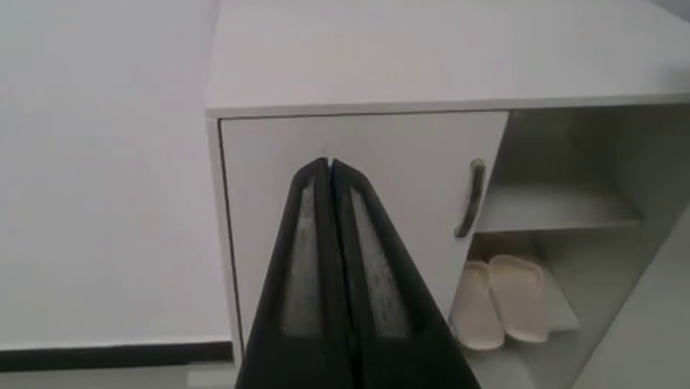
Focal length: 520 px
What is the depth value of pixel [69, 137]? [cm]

66.0 cm

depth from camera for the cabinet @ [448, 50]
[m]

0.477 m

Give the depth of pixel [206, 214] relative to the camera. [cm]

76.9 cm

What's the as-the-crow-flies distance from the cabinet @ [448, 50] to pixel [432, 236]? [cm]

16.9 cm

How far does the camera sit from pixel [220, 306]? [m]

0.904 m

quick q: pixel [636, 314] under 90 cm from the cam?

yes

